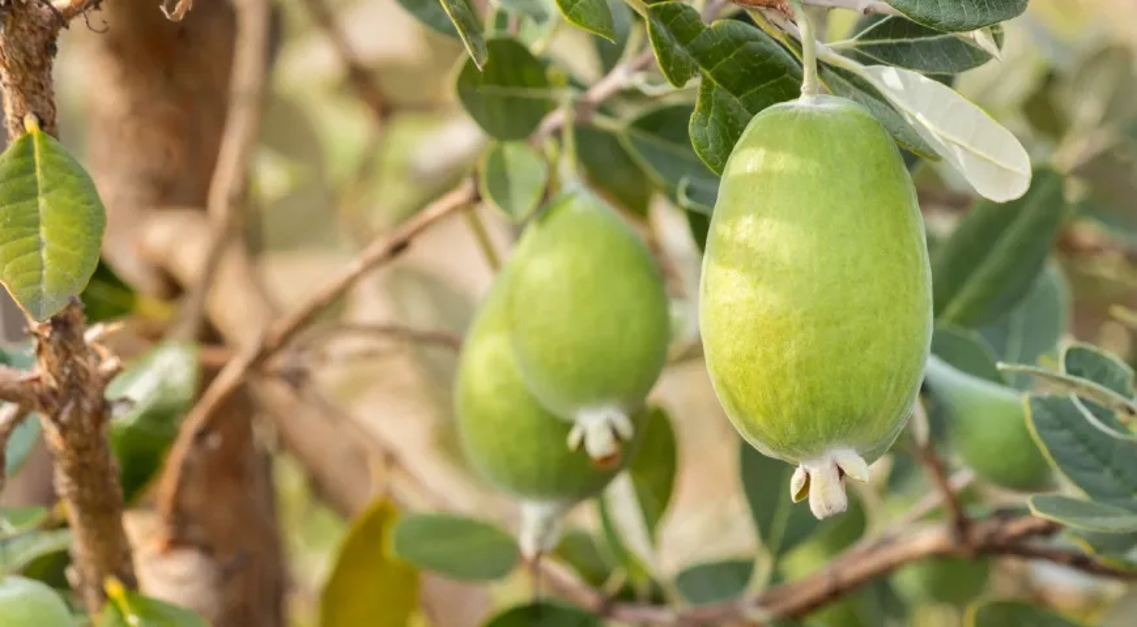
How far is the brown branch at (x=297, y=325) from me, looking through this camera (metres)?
0.422 metres
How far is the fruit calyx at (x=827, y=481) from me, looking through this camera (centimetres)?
26.9 centimetres
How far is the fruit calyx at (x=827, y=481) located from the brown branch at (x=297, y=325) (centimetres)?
18.6 centimetres
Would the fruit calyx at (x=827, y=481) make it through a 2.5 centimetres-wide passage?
yes
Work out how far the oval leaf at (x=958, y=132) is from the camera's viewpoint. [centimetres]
27.2 centimetres
